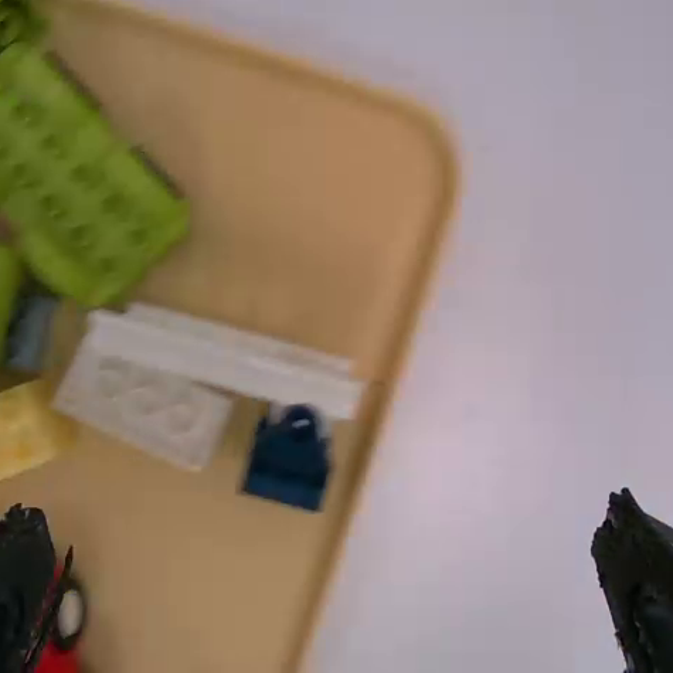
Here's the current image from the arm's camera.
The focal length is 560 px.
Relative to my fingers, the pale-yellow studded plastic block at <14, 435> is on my left.
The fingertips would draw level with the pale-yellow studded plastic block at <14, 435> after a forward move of 10.4 centimeters.
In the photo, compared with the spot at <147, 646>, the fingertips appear higher.
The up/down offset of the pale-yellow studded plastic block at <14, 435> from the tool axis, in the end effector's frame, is 5.5 centimeters down.
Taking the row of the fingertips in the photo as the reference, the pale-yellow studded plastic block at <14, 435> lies above it.
